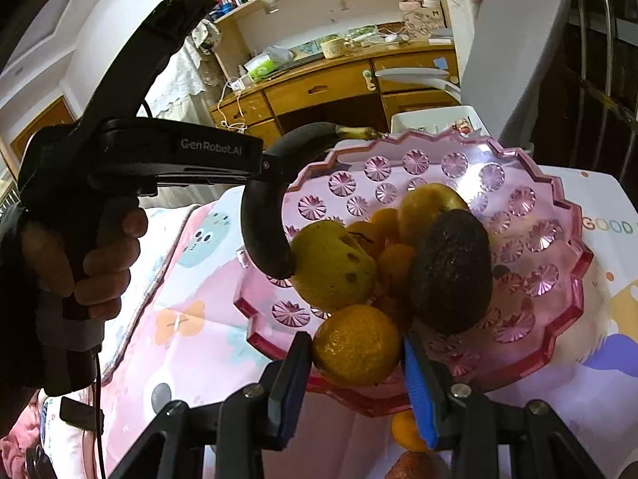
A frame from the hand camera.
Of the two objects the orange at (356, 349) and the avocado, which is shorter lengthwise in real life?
orange
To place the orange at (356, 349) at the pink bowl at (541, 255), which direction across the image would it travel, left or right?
right
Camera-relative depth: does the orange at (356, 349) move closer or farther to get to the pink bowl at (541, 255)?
farther
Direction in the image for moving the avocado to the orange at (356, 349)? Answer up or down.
down
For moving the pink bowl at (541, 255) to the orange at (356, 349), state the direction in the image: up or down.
down
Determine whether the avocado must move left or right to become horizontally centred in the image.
left
